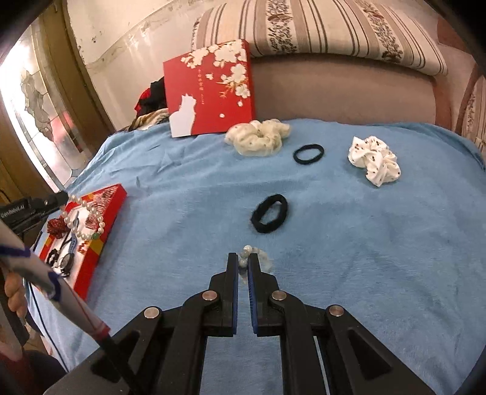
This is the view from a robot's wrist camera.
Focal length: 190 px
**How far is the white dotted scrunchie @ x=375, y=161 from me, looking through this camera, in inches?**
7.9 in.

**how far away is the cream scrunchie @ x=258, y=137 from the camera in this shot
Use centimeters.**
32.6 cm.

